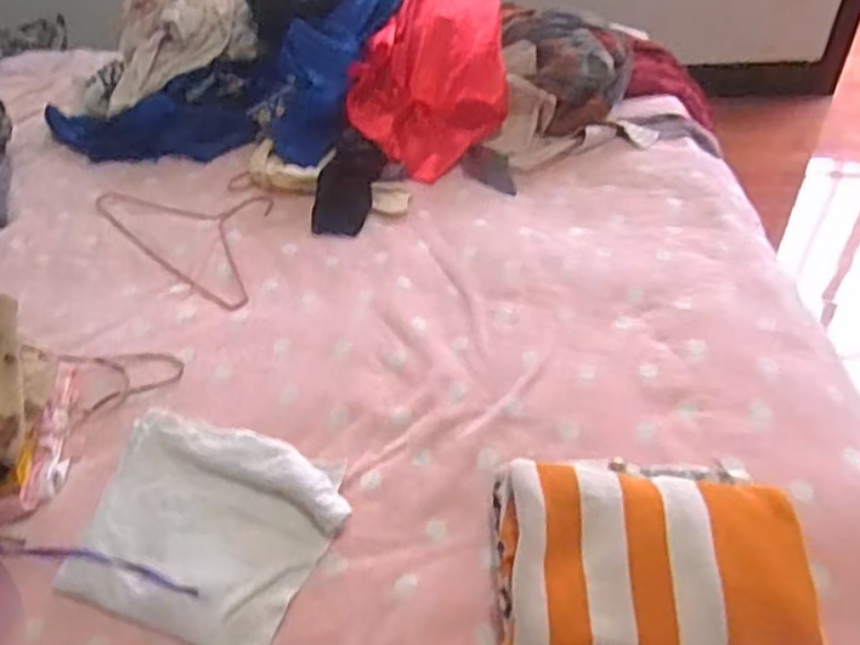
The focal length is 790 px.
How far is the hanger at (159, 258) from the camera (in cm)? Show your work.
Edges: (94, 205), (273, 208)
Physical size ≈ 26.4 cm
Apparent size = sqrt((273 - 94)^2 + (208 - 205)^2) = 179 px
Distance = focal length * physical size / apparent size = 790 * 26.4 / 179 = 116.5 cm
